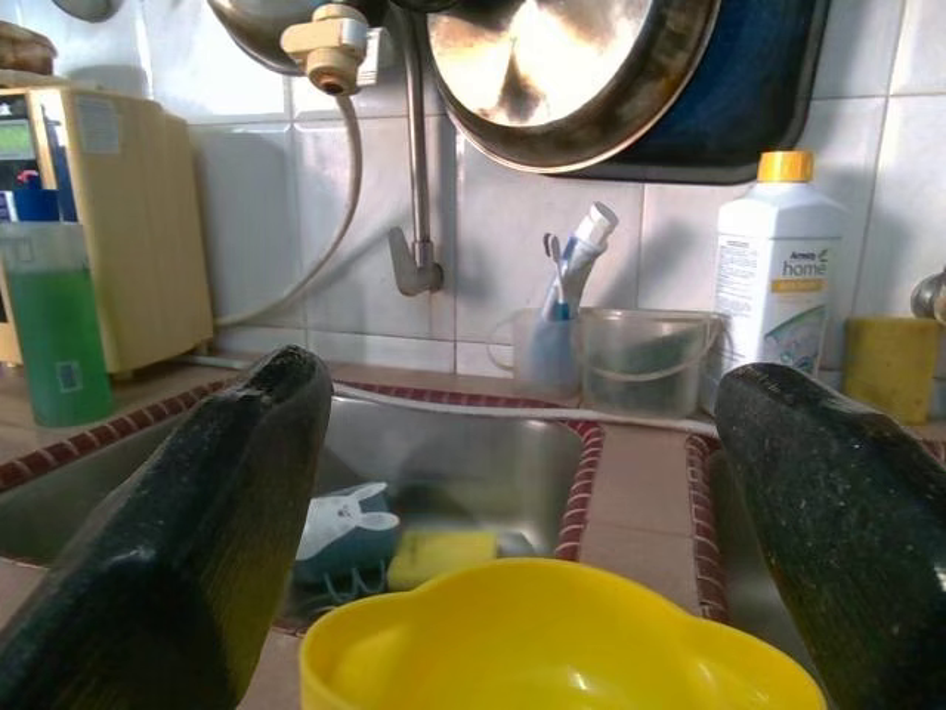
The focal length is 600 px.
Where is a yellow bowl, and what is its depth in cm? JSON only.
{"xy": [419, 635], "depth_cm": 19.4}
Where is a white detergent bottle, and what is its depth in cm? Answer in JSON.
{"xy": [779, 232], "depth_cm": 44.6}
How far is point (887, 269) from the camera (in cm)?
51.9
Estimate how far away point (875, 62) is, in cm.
49.0
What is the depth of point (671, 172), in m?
0.530
